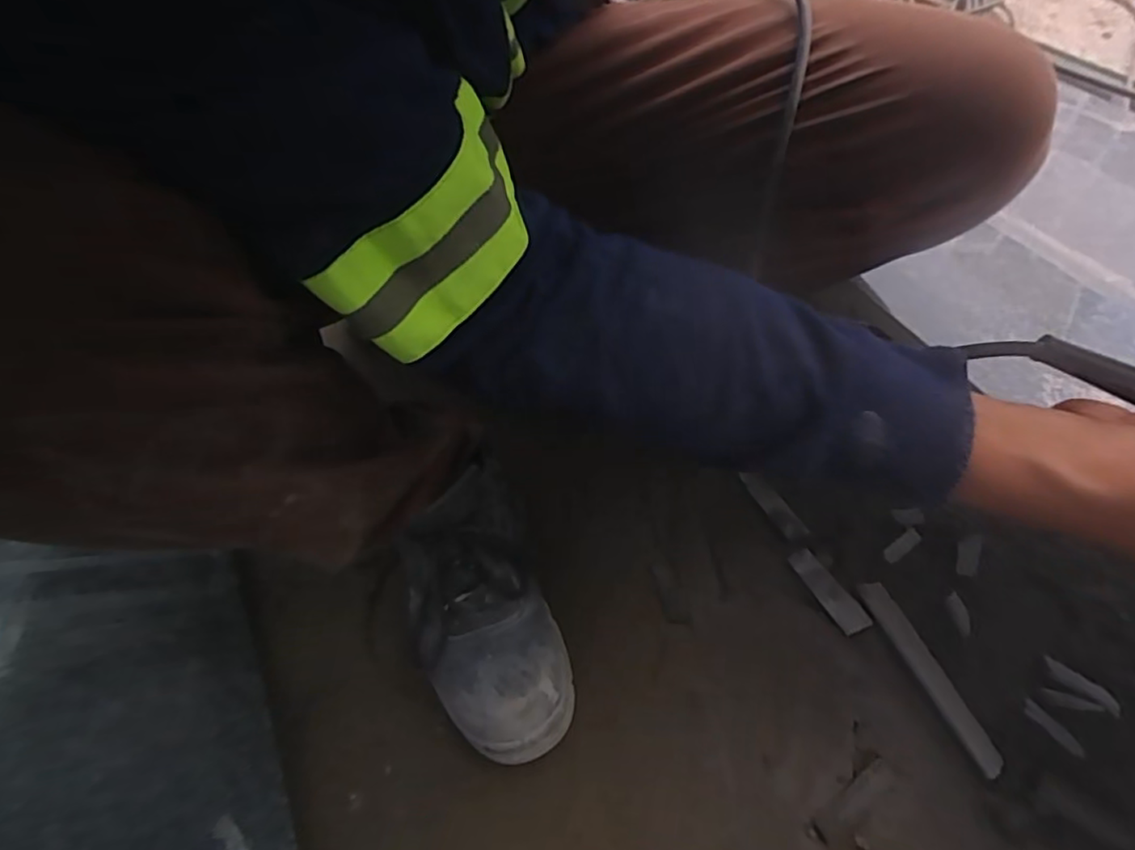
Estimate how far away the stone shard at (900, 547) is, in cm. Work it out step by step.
Opposite edges: (885, 560), (917, 531)
Physical size: about 3.9 cm
Size in the image = sqrt((917 - 885)^2 + (560 - 531)^2) = 43 px
Focal length: about 590 px
Distance = focal length * physical size / size in the image = 590 * 3.9 / 43 = 53.5 cm
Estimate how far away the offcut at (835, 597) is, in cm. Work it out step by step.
Opposite edges: (795, 550), (861, 631)
Physical size: about 9.0 cm
Size in the image = sqrt((861 - 795)^2 + (631 - 550)^2) = 104 px
Distance = focal length * physical size / size in the image = 590 * 9.0 / 104 = 51.1 cm
